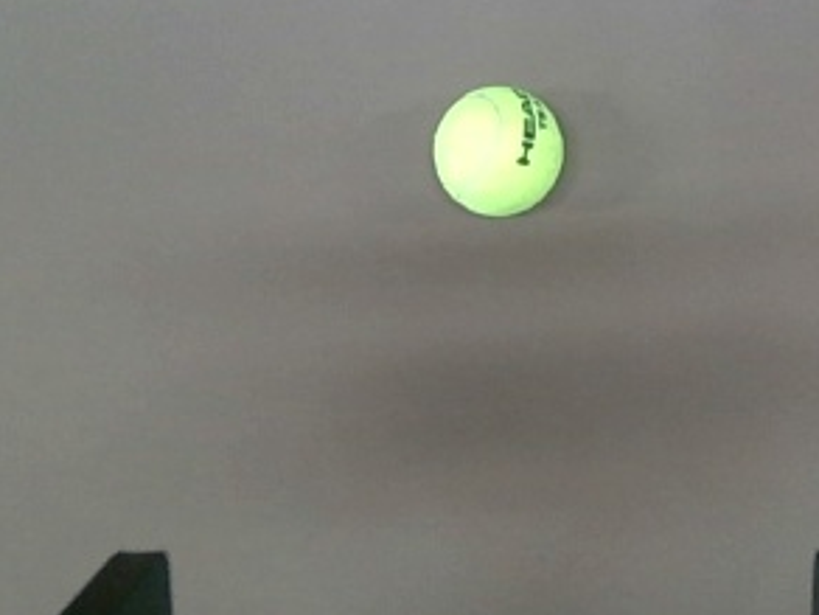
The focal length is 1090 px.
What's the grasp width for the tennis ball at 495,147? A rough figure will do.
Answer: about 6 cm
